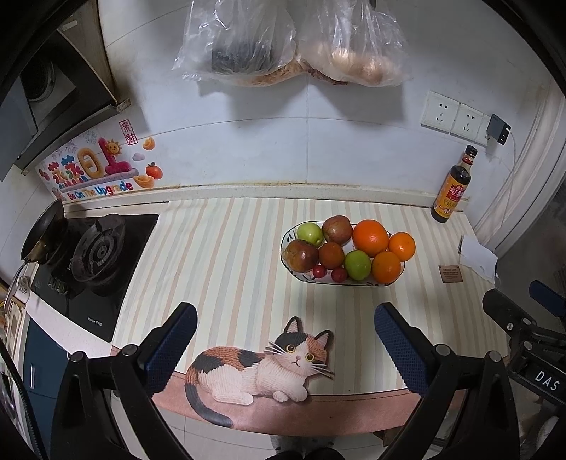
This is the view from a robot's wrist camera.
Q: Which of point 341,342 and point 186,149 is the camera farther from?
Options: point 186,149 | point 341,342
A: point 186,149
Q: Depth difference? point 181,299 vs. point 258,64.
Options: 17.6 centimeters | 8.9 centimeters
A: 17.6 centimeters
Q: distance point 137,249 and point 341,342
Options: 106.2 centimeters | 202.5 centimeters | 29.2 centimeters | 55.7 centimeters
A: 55.7 centimeters
